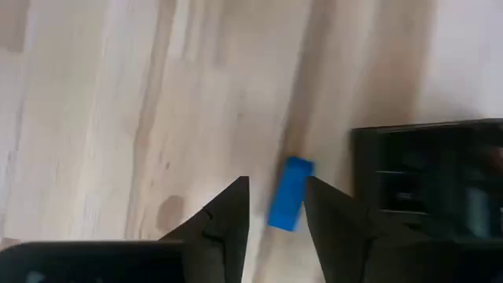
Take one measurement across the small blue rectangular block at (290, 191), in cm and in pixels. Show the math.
Physical size ~ 5.1 cm
Endpoints: (279, 228), (301, 158)
Size in the image = sqrt((301 - 279)**2 + (228 - 158)**2) = 73 px
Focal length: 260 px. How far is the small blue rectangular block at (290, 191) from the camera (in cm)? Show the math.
Depth = focal length * physical size / size in the image = 260 * 5.1 / 73 = 18.2 cm
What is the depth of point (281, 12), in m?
0.170
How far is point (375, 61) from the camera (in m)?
0.175
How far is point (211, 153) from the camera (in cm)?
17.5
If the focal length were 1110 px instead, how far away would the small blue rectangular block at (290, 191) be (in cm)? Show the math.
Depth = focal length * physical size / size in the image = 1110 * 5.1 / 73 = 77.5 cm
